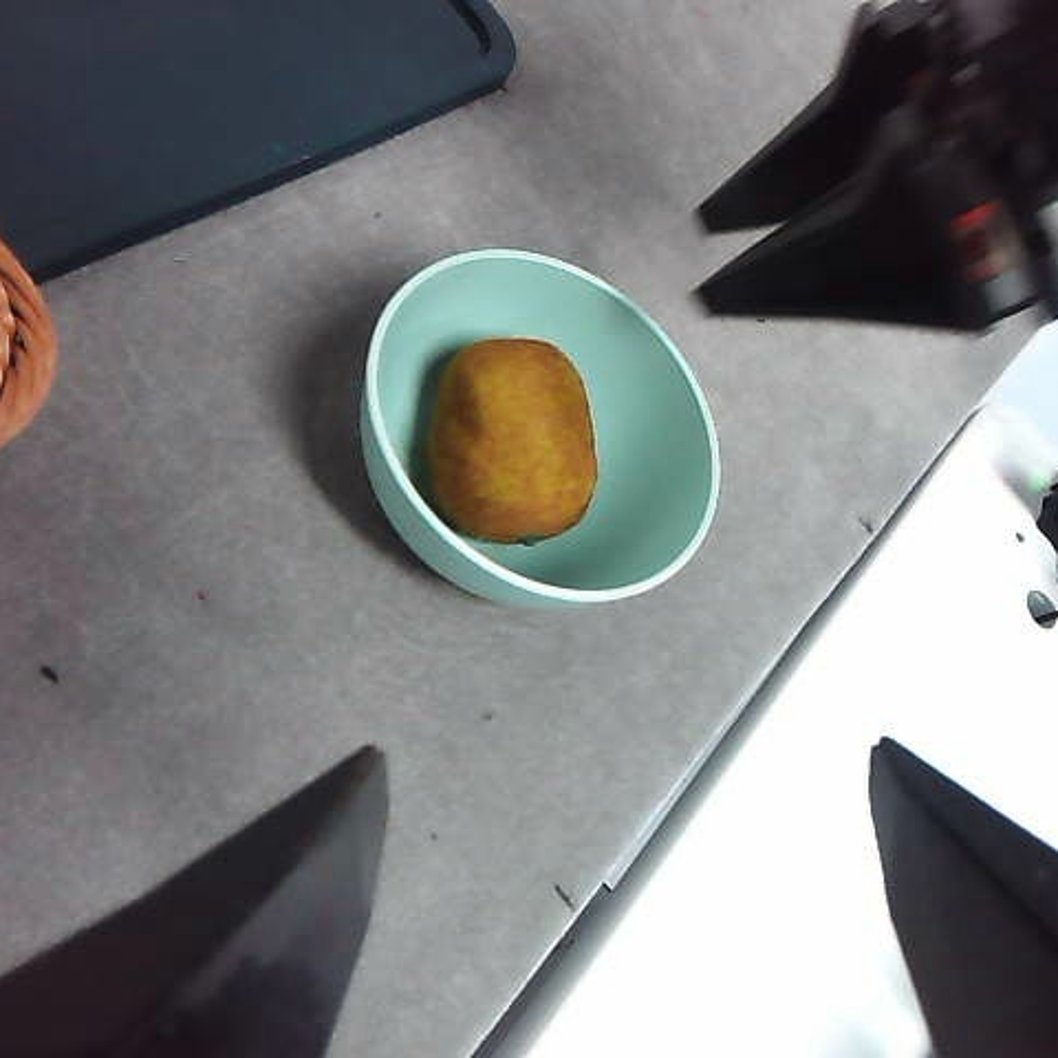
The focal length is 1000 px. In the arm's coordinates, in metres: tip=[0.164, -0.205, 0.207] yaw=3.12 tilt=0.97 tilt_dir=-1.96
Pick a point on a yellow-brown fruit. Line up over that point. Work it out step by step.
Yellow-brown fruit: pixel (512, 437)
Where the gripper would land: (311, 955)
Offset right in the image: about 0.028 m
Offset up in the image: about 0.145 m
Image right, in the arm's axes = (cos(yaw), sin(yaw)) = (cos(3.12), sin(3.12)) = (-1.000, 0.022)
Image up, in the arm's axes = (-sin(yaw), cos(yaw)) = (-0.022, -1.000)
Move = offset right * image right + offset up * image up = 0.028 * (-1.000, 0.022) + 0.145 * (-0.022, -1.000) = (-0.031, -0.144) m
Goal = tip + move = (0.164, -0.205) + (-0.031, -0.144) = (0.133, -0.349) m
Length of the move = sqrt((-0.031)^2 + (-0.144)^2) = 0.147 m
Lined up already (within 0.02 m)? 0.147 >= 0.02, so no
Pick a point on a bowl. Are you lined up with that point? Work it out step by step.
Bowl: pixel (660, 441)
Where the gripper would land: (311, 955)
Offset right in the image: about 0.088 m
Offset up in the image: about 0.170 m
Image right, in the arm's axes = (cos(yaw), sin(yaw)) = (cos(3.12), sin(3.12)) = (-1.000, 0.022)
Image up, in the arm's axes = (-sin(yaw), cos(yaw)) = (-0.022, -1.000)
Move = offset right * image right + offset up * image up = 0.088 * (-1.000, 0.022) + 0.170 * (-0.022, -1.000) = (-0.092, -0.168) m
Goal = tip + move = (0.164, -0.205) + (-0.092, -0.168) = (0.072, -0.373) m
Length of the move = sqrt((-0.092)^2 + (-0.168)^2) = 0.192 m
Lined up (within 0.02 m)? 0.192 >= 0.02, so no
